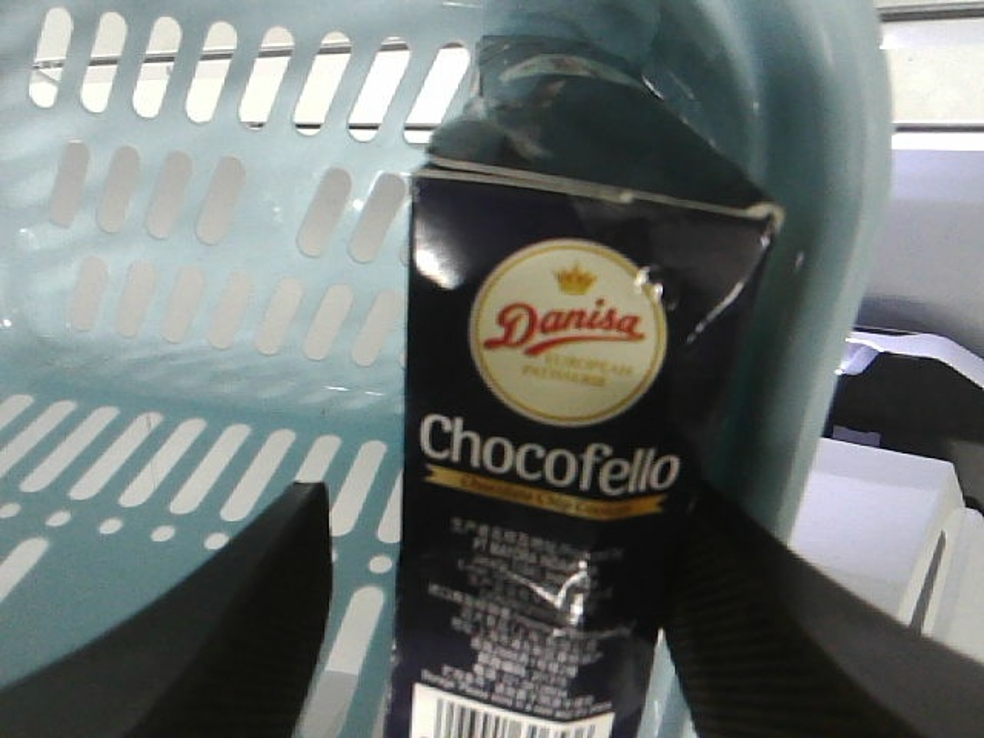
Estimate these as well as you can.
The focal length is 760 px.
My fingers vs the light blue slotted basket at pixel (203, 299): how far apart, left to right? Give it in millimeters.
105 millimeters left
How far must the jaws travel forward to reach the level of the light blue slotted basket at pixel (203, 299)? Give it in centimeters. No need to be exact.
16 centimeters
